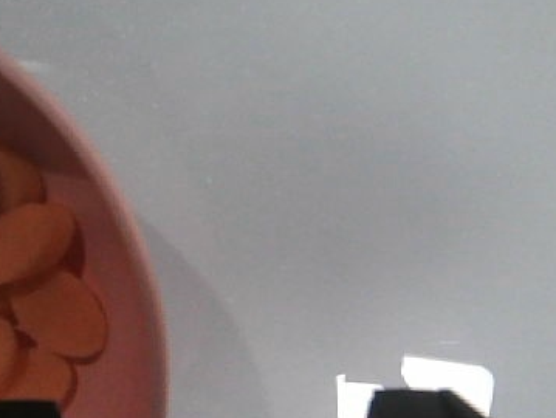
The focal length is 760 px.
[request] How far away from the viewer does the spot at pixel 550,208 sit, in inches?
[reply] 7.5in
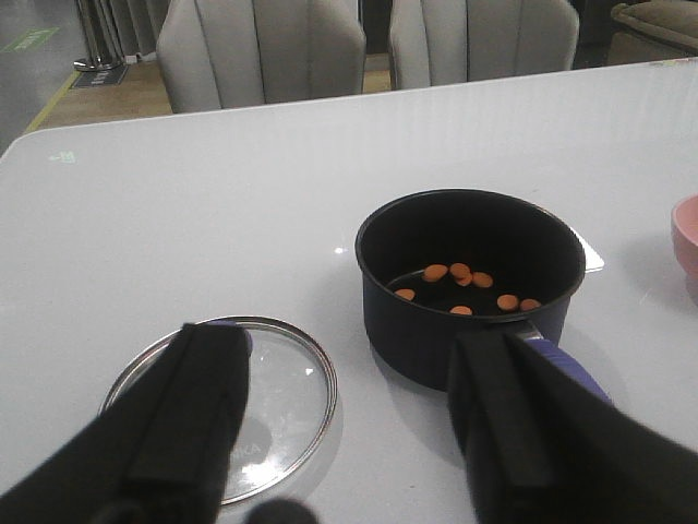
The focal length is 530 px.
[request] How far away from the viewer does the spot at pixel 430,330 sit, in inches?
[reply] 14.1in
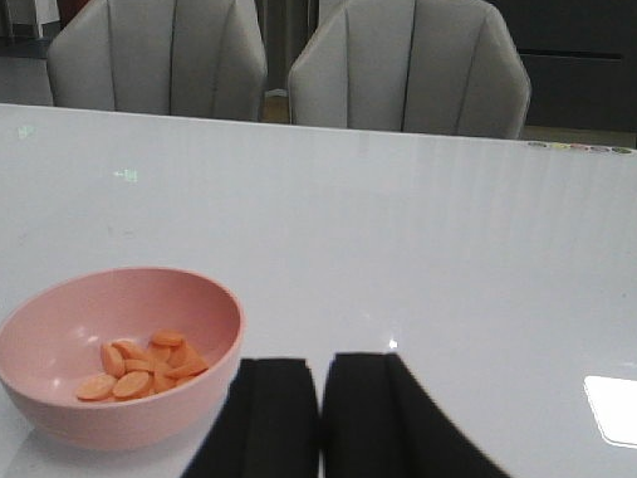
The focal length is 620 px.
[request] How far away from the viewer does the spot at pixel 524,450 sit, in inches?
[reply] 13.9in
